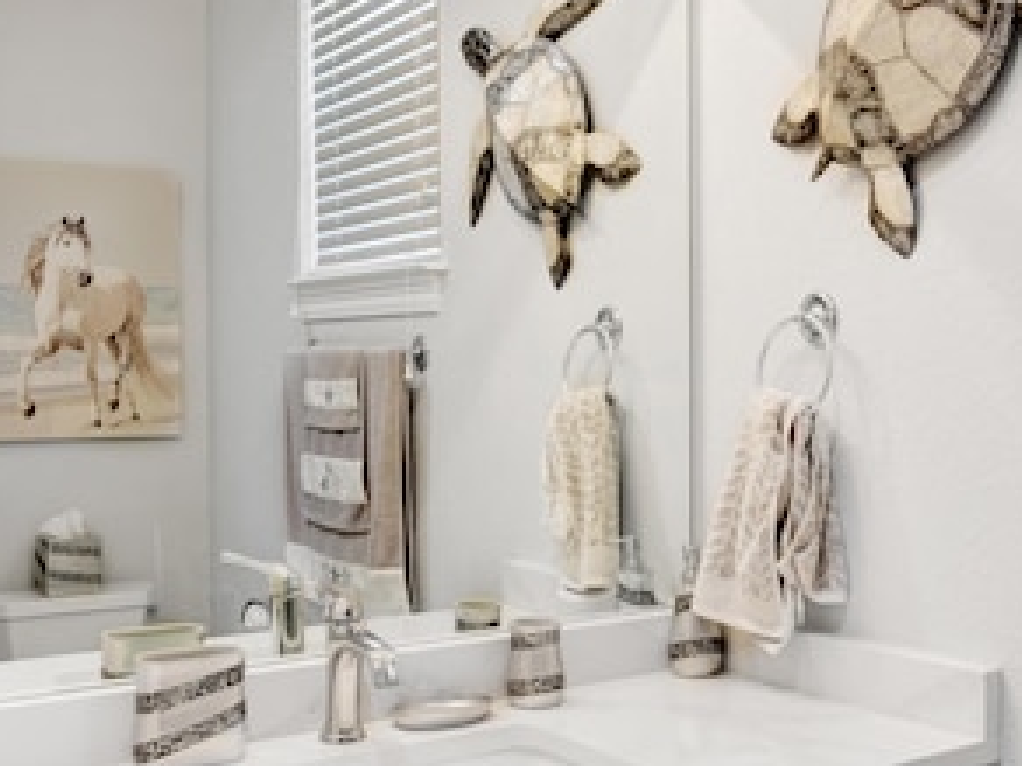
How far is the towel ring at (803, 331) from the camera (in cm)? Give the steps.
Edges: (830, 295), (809, 401)
Real size ~ 14.7 cm
Size in pixels = sqrt((830 - 809)**2 + (401 - 295)**2) = 108 px
Focal length ~ 1320 px
Distance from the camera = focal length * real size / size in pixels = 1320 * 14.7 / 108 = 179.7 cm
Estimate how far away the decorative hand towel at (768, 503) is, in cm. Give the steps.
Edges: (815, 399), (752, 640)
Real size ~ 32.8 cm
Size in pixels = sqrt((815 - 752)**2 + (640 - 399)**2) = 249 px
Distance from the camera = focal length * real size / size in pixels = 1320 * 32.8 / 249 = 173.9 cm
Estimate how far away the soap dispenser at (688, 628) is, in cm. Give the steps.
Edges: (692, 548), (691, 678)
Real size ~ 19.0 cm
Size in pixels = sqrt((692 - 691)**2 + (678 - 548)**2) = 130 px
Distance from the camera = focal length * real size / size in pixels = 1320 * 19.0 / 130 = 192.9 cm
